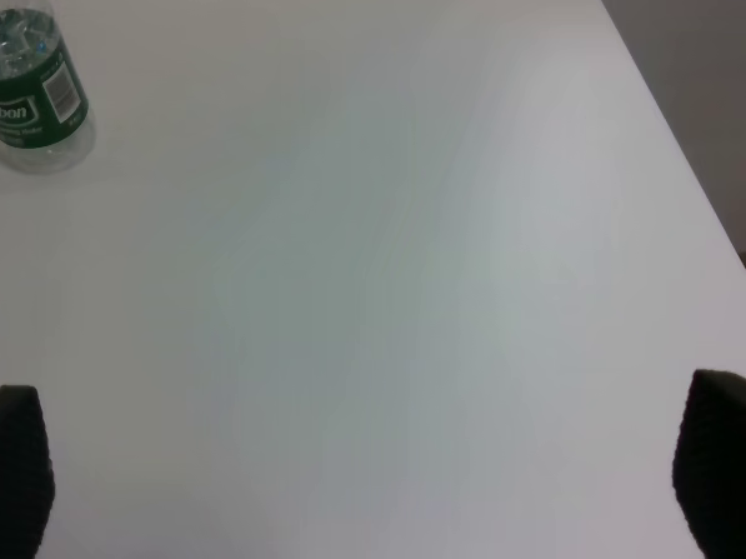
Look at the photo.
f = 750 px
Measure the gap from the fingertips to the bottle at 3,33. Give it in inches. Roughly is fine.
14 inches
